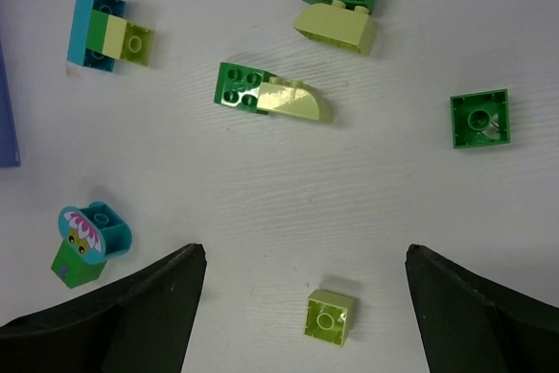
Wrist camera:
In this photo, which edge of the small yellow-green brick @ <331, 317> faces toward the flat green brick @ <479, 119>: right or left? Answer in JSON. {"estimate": "right"}
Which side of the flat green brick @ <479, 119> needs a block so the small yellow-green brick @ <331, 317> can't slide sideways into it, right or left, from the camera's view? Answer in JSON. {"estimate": "left"}
